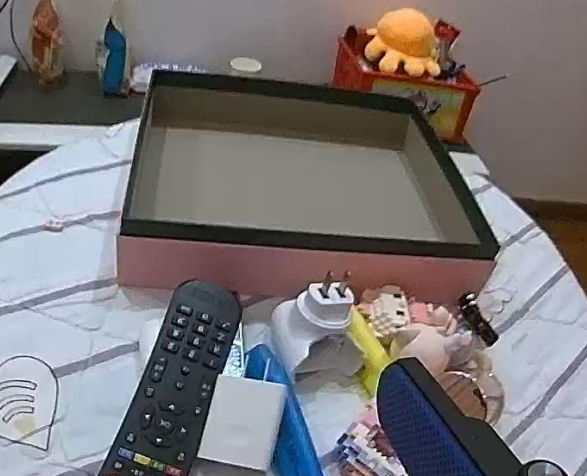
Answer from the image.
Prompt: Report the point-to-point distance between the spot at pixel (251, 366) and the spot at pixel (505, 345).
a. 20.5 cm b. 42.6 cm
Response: a.

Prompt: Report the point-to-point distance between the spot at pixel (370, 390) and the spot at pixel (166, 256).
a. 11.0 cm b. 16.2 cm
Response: b.

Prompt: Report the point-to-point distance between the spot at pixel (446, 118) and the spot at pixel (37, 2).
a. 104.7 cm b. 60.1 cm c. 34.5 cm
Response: a.

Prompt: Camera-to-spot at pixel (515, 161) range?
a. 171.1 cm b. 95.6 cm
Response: a.

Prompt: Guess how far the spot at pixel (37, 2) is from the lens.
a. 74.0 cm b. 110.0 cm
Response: b.

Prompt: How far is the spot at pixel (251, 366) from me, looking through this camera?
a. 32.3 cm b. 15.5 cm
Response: a.

